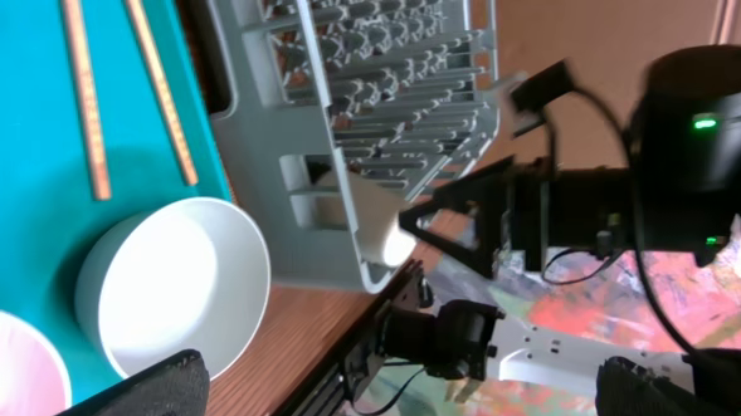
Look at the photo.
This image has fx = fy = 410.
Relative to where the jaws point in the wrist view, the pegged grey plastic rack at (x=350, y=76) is 3 centimeters up.
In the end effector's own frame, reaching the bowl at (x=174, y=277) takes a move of 16 centimeters left, 8 centimeters down and 17 centimeters forward.
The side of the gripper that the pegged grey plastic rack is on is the left.
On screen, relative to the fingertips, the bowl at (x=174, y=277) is higher.
